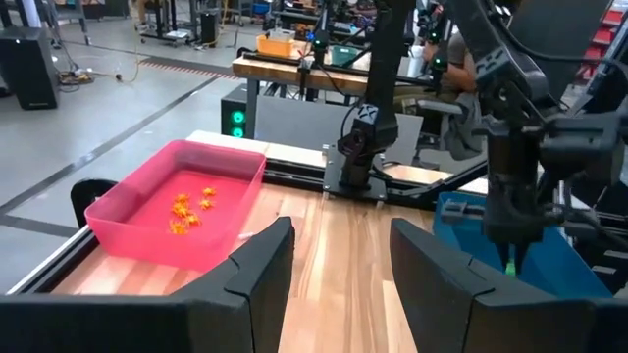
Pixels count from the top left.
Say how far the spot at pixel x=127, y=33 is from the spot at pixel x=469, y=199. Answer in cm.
653.1 centimeters

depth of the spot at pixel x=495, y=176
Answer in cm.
39.7 centimeters

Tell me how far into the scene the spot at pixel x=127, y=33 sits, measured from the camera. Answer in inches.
214.0 inches

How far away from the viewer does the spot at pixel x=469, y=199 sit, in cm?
57.6 centimeters

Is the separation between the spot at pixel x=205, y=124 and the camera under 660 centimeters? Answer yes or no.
Yes

